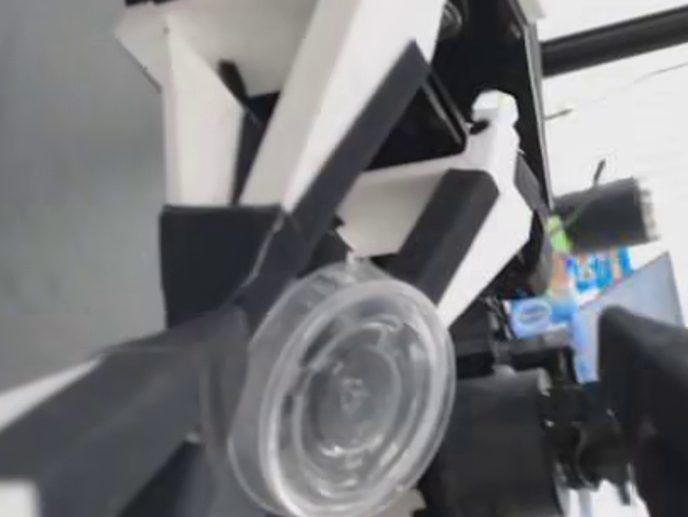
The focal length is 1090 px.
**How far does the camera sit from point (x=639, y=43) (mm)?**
I'd say 670 mm.

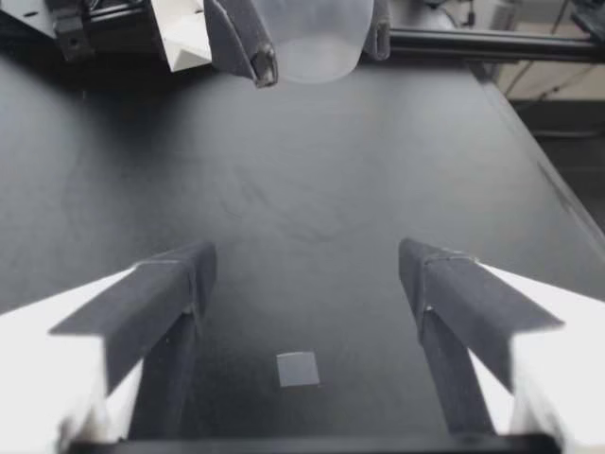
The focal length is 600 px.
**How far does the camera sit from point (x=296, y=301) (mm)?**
I'd say 309 mm.

